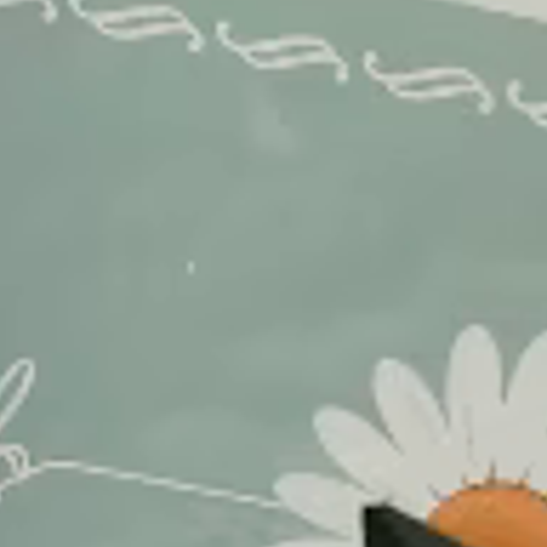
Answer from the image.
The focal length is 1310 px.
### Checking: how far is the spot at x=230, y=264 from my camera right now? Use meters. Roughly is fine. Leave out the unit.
0.33

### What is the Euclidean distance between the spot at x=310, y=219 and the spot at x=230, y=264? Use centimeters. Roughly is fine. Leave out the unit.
2

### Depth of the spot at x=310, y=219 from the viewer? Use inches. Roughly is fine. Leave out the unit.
13

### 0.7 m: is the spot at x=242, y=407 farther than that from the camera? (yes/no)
No.

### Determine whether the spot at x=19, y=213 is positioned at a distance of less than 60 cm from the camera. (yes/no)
Yes.

